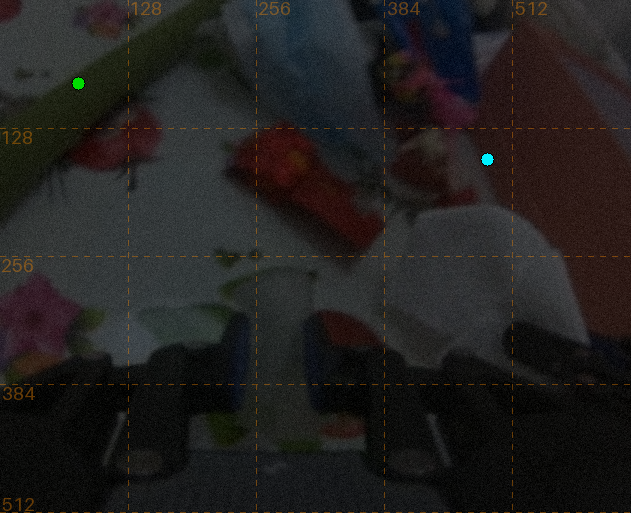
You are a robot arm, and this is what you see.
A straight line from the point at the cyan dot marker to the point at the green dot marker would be 0.34 m long.
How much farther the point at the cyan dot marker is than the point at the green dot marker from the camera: 0.17 m.
